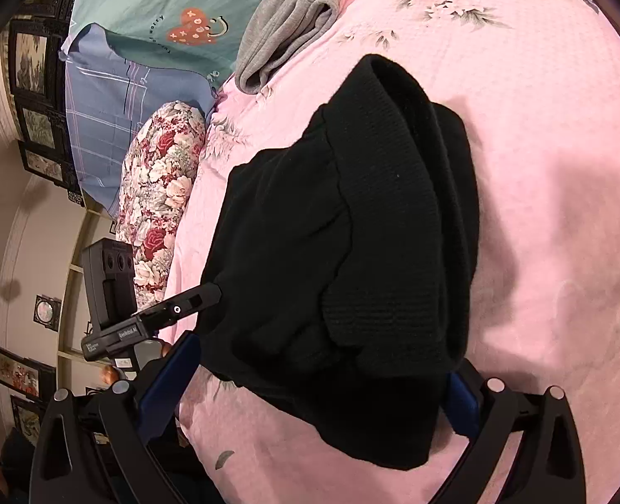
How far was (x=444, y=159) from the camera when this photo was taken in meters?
0.087

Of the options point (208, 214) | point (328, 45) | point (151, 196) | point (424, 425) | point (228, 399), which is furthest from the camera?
point (151, 196)

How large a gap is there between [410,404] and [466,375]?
2.5 cm

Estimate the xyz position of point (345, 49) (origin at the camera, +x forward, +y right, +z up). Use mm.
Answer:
(290, 53, 301)

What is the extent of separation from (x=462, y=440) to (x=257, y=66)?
0.536 metres

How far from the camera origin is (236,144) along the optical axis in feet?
1.492

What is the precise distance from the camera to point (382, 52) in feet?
0.670

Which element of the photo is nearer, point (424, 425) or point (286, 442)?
point (424, 425)

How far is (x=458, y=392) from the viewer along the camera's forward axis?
7.1cm

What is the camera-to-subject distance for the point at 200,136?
0.660 m

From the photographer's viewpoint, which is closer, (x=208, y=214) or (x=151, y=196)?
(x=208, y=214)

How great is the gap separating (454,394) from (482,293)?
1.82 inches

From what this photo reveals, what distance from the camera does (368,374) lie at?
9.6 cm

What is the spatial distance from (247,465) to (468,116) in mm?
289

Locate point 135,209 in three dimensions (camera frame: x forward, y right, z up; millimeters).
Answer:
(603, -496, 127)

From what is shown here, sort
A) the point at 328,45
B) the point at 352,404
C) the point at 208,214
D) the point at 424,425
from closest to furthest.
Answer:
the point at 424,425, the point at 352,404, the point at 328,45, the point at 208,214

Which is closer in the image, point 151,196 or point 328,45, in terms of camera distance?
point 328,45

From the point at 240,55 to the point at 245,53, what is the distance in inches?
0.90

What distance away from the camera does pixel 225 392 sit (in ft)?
0.690

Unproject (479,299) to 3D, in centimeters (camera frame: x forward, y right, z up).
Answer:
(9.4, 7.5, -2.1)

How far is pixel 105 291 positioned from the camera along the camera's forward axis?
0.199m

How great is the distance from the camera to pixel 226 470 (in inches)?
6.05
